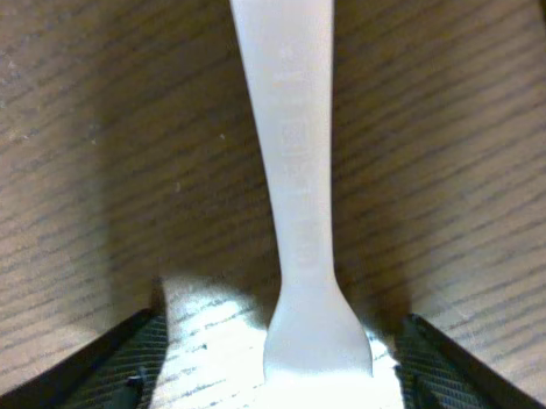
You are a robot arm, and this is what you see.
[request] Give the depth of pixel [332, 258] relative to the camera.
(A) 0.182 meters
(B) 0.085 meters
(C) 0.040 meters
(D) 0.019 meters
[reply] (B) 0.085 meters
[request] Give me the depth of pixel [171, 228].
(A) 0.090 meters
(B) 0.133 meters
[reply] (A) 0.090 meters
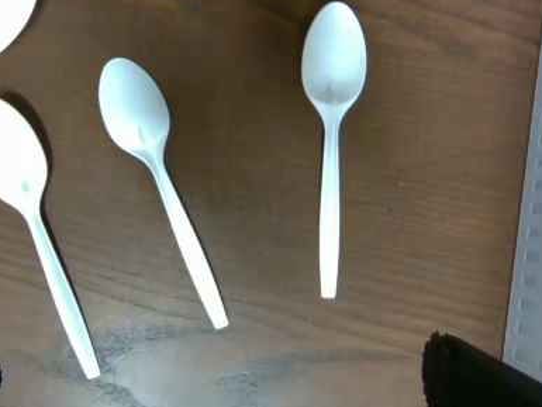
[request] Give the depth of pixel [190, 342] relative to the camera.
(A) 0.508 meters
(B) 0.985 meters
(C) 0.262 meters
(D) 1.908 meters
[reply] (C) 0.262 meters
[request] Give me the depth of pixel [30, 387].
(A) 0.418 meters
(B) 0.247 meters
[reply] (B) 0.247 meters
